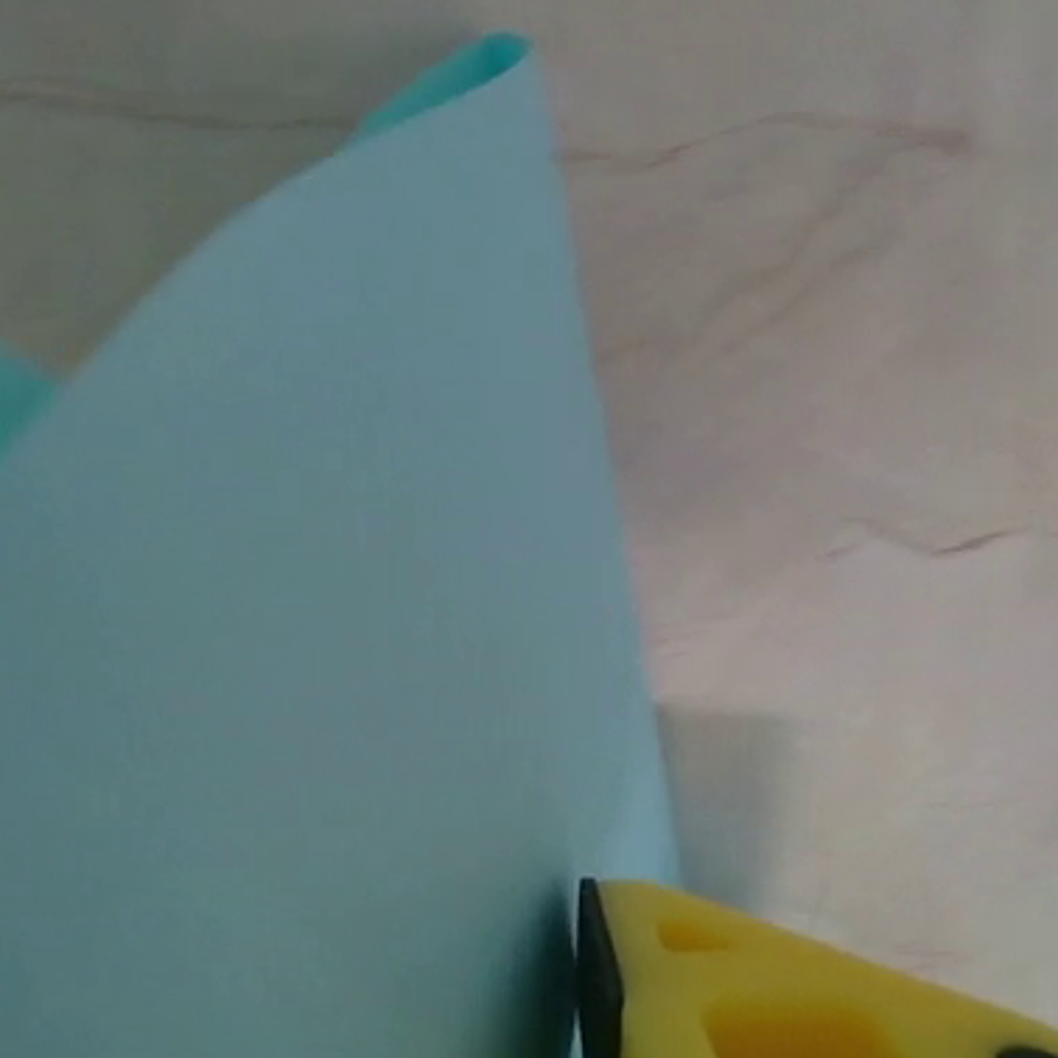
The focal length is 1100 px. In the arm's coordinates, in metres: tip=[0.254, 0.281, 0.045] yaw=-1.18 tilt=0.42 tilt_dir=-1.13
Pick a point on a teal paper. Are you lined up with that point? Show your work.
Teal paper: at (152, 849)
Where the gripper would land: (424, 763)
Error right in the picture ~ -0.028 m
Error up in the picture ~ 0.003 m
Picture right, in the arm's axes = (cos(yaw), sin(yaw)) = (cos(-1.18), sin(-1.18)) = (0.381, -0.925)
Picture up, in the arm's axes = (-sin(yaw), cos(yaw)) = (0.925, 0.381)
Move = error right * picture right + error up * picture up = -0.028 * (0.381, -0.925) + 0.003 * (0.925, 0.381) = (-0.008, 0.027) m
New position = tip + move = (0.254, 0.281) + (-0.008, 0.027) = (0.246, 0.308) m
Length of the move = sqrt((-0.008)**2 + 0.027**2) = 0.028 m
Lined up (within 0.02 m)? 0.028 >= 0.02, so no
